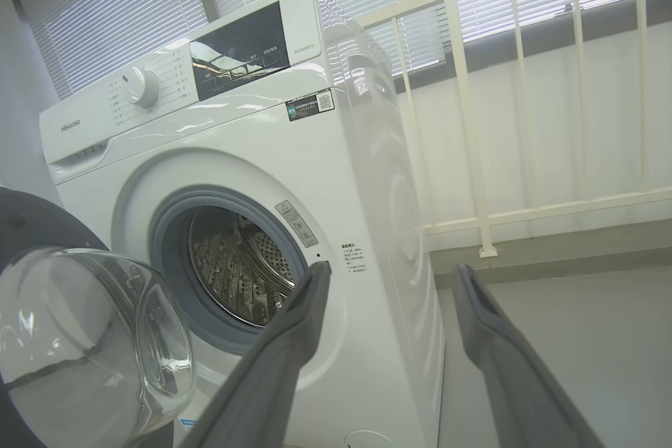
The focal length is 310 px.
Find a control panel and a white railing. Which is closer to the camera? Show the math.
Control panel: at (238, 53), depth ≈ 40.1 cm
White railing: at (469, 120), depth ≈ 116.7 cm
Depths: 40.1 < 116.7
Closer: control panel
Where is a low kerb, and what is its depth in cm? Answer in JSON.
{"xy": [608, 240], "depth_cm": 118.0}
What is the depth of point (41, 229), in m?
0.396
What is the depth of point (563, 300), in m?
1.022
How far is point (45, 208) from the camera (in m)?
0.411
